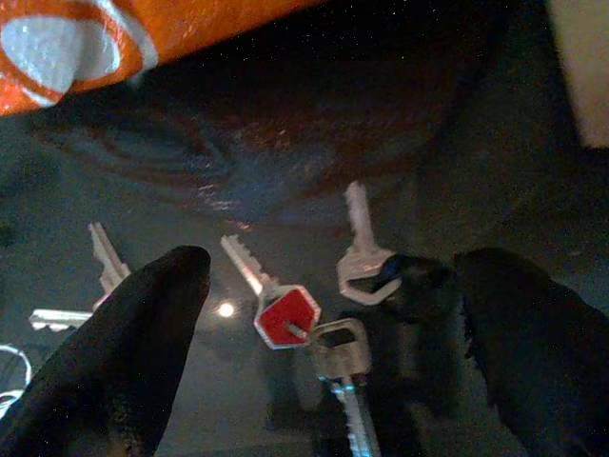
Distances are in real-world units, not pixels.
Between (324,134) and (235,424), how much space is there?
0.126m

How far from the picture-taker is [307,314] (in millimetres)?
140

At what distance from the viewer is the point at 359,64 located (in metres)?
0.183

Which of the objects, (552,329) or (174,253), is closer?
(552,329)

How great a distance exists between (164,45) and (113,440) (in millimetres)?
131

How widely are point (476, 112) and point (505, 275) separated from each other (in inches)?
4.42

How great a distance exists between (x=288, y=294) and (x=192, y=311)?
6.0cm

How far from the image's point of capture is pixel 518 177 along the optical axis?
15.9cm

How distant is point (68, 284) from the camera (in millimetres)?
171

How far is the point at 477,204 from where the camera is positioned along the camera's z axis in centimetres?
16.0

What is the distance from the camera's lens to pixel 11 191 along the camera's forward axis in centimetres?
19.2

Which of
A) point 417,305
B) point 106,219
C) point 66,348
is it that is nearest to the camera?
point 66,348

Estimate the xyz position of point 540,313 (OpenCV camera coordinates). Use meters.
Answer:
(0.043, 0.016, 0.070)

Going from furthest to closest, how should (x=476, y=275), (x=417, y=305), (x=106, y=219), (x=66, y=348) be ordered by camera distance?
(x=106, y=219), (x=417, y=305), (x=476, y=275), (x=66, y=348)

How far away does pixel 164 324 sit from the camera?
2.90 inches

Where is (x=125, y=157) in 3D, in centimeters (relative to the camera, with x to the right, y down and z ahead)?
(-8.7, -3.2, 18.6)

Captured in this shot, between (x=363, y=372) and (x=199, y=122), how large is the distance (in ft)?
0.440

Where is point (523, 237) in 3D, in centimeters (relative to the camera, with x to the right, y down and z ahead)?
(8.8, 0.5, 15.4)

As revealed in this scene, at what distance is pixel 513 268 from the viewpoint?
0.273ft

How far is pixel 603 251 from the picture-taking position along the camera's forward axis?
0.147 metres

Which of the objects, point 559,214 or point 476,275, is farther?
point 559,214

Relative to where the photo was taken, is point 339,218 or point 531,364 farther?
point 339,218
